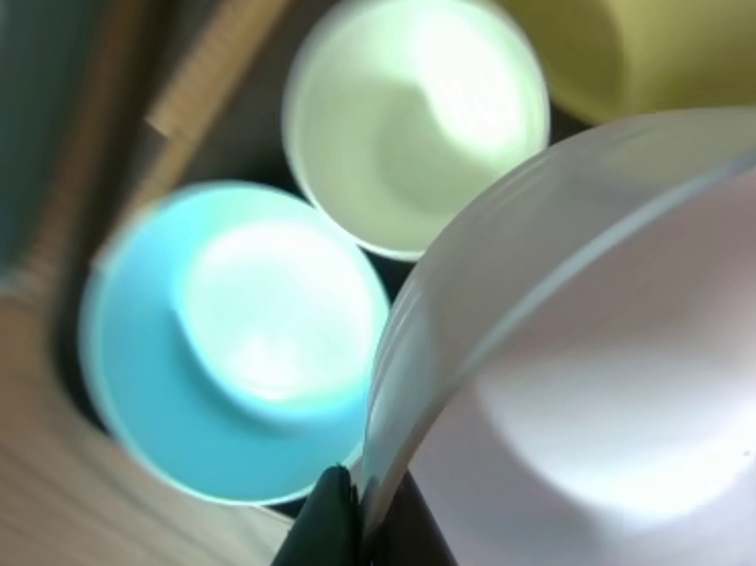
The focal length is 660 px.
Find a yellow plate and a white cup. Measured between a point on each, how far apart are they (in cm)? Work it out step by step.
Yellow plate: pixel (681, 13), depth ≈ 24.8 cm
White cup: pixel (414, 112), depth ≈ 26.5 cm
Difference in the image plane ≈ 10.5 cm
Depth difference = 26.5 - 24.8 = 1.7 cm
Distance = √(difference in the image plane² + depth difference²) = √(10.5² + 1.7²) = 10.6 cm
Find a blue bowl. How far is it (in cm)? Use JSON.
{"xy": [233, 457], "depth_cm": 26.9}
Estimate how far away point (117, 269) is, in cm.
25.2
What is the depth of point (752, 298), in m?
0.136
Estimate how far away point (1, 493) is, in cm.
32.1
